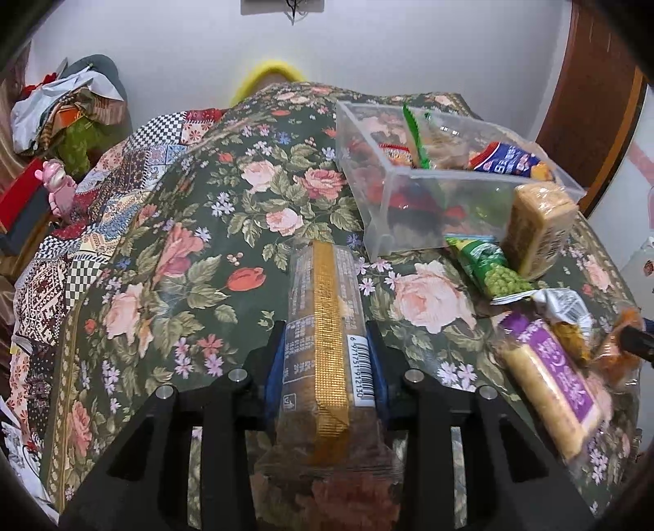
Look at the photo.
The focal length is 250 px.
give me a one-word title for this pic groceries
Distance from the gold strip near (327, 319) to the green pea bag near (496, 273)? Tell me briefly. approx 118 mm
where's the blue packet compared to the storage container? the blue packet is in the container, up near its rim.
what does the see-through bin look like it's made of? it looks like it's made of clear plastic.
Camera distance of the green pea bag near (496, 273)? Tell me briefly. The camera is 138 mm from the green pea bag near (496, 273).
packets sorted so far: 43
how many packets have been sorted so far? 43 packets have been sorted so far.
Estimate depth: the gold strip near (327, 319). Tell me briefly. It's roughly 99 mm from the lens.
